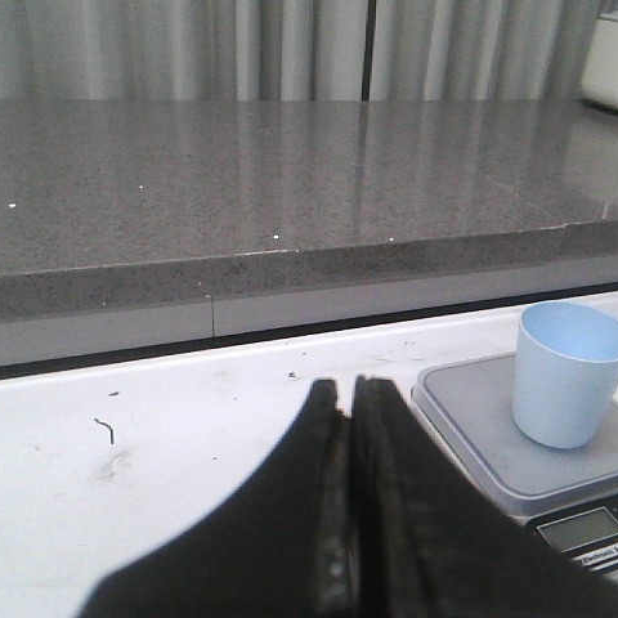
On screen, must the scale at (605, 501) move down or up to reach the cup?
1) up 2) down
1) up
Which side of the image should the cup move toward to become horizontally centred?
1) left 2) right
1) left
